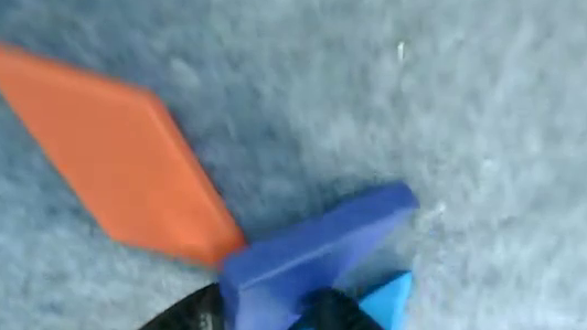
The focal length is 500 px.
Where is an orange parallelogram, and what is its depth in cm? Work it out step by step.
Location: (114, 141)
Edge pixels: (65, 177), (162, 105)
Span in pixels = √((162 - 65)² + (177 - 105)²) = 121 px
True span ≈ 2.7 cm
Distance from the camera = focal length · true span / span in pixels = 500 · 2.7 / 121 = 11.2 cm
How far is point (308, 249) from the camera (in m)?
0.108
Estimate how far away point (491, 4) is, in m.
0.101
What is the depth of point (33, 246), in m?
0.125
